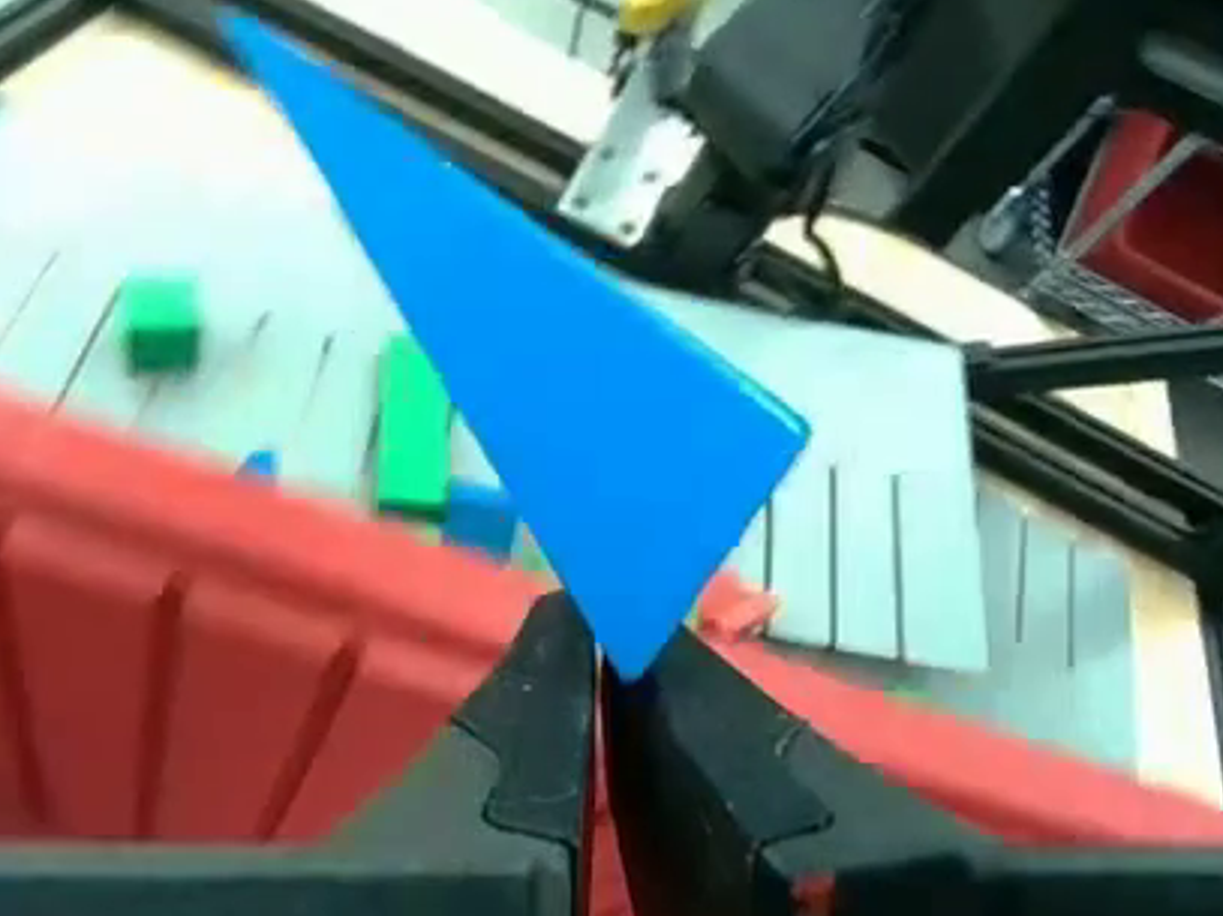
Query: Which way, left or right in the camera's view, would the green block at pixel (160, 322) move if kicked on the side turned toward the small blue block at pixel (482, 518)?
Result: left
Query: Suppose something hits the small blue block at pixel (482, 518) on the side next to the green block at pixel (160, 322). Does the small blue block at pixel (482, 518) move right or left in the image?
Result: right
